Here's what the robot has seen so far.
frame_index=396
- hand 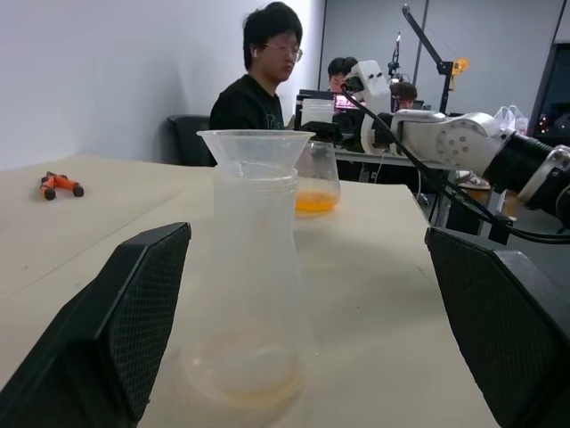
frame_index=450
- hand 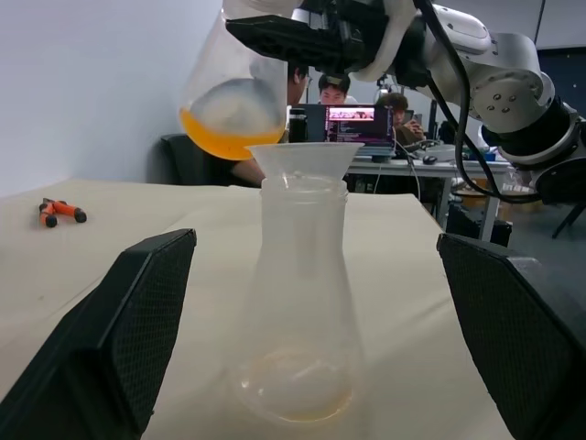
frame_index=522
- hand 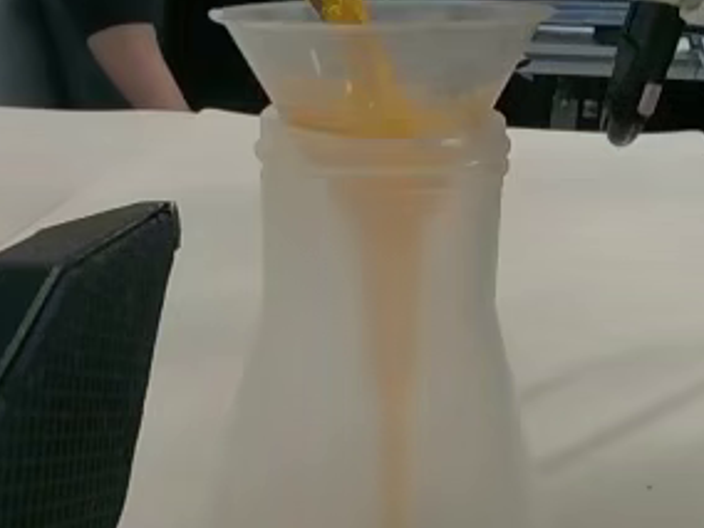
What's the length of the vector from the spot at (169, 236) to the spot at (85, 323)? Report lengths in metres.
approx 0.024 meters
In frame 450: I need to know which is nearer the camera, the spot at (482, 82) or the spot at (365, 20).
Closer: the spot at (365, 20)
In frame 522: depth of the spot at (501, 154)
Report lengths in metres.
Somewhere near 0.161 meters.
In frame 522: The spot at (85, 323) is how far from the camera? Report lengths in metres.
0.077 meters, roughly.
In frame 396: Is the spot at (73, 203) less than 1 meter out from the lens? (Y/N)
Y.
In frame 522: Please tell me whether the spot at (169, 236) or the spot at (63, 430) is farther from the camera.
The more distant is the spot at (169, 236).
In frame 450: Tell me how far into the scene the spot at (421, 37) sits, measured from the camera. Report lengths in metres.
About 0.246 meters.
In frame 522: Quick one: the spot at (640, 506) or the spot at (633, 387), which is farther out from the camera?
The spot at (633, 387) is the more distant one.
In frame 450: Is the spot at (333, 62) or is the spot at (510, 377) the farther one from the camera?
I think the spot at (333, 62).
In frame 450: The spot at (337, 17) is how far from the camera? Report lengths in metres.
The camera is 0.220 meters from the spot at (337, 17).
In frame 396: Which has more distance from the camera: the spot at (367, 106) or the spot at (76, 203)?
The spot at (76, 203) is the more distant one.
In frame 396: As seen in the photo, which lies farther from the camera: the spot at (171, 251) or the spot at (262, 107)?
Probably the spot at (262, 107).
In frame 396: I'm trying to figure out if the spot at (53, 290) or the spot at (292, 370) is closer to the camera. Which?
Closer: the spot at (292, 370)
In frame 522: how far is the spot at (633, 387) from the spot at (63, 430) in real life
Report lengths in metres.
That's roughly 0.351 meters.
